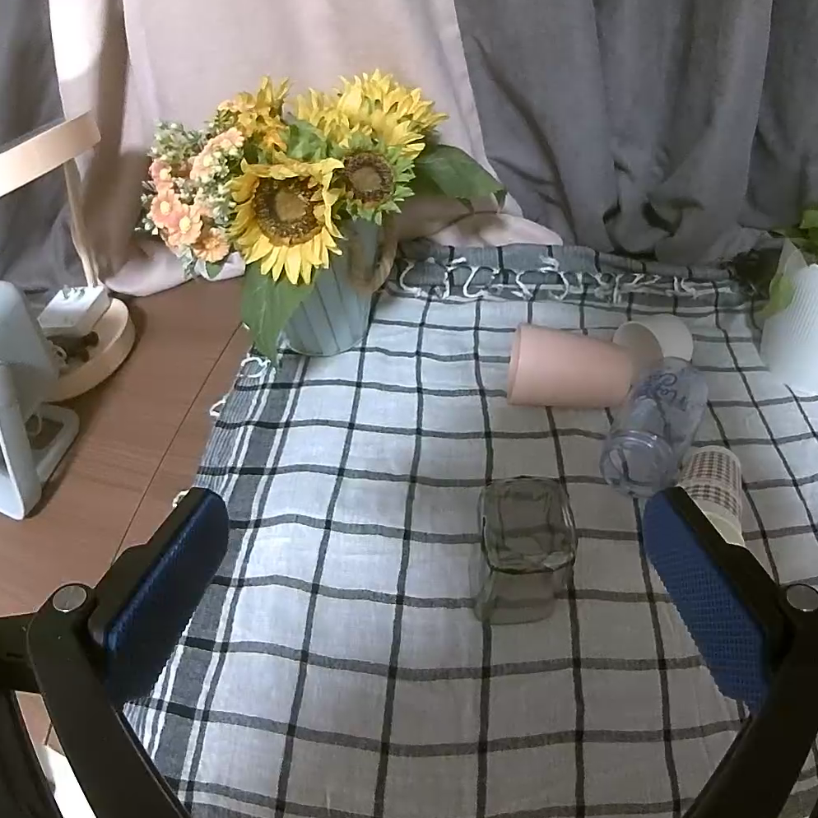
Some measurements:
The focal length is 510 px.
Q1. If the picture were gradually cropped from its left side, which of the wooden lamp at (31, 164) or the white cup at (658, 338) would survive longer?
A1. the white cup

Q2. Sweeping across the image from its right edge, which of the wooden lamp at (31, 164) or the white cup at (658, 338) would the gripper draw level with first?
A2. the white cup

